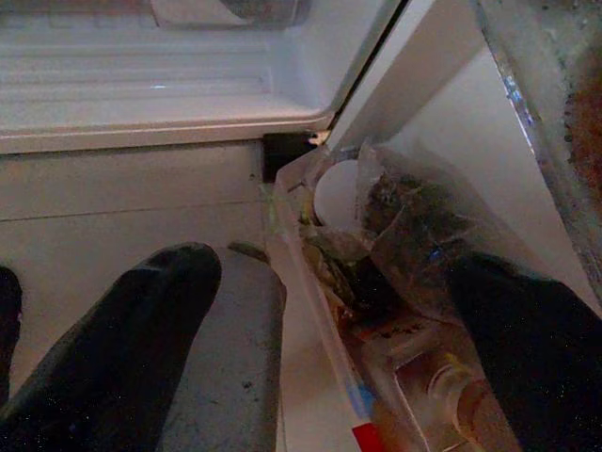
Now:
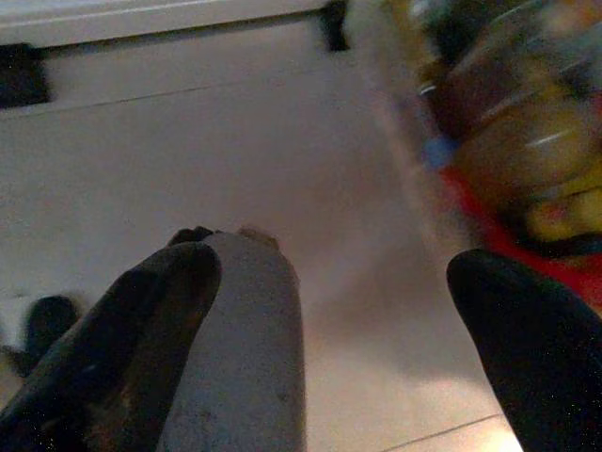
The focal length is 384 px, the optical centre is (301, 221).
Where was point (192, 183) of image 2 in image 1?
hidden
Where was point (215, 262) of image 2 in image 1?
on the gripper
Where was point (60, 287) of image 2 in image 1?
out of view
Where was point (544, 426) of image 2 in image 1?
on the gripper
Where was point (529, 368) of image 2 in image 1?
on the gripper
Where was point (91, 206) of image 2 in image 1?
out of view
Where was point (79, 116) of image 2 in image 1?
out of view
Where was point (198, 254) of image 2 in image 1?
on the gripper
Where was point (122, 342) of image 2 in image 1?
on the gripper
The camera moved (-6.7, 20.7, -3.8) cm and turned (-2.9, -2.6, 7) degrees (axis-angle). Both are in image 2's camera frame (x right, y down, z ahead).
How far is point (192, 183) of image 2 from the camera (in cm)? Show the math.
Match in image 1: hidden, so can't triangulate
Depth ≈ 54.0 cm
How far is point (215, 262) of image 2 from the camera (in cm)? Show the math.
Match in image 1: it moves with the camera, so can't triangulate
Depth ≈ 10.0 cm
